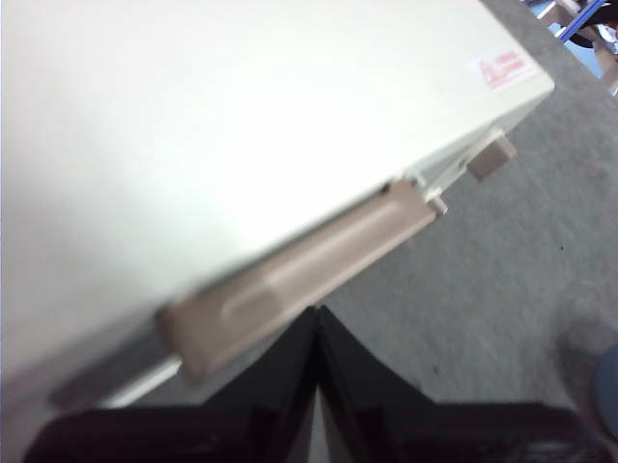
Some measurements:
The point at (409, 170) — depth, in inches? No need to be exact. Maybe 9 in.
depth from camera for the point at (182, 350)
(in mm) The point at (182, 350) sits about 152 mm away.
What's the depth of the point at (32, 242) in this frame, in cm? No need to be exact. The camera is 14 cm from the point at (32, 242).
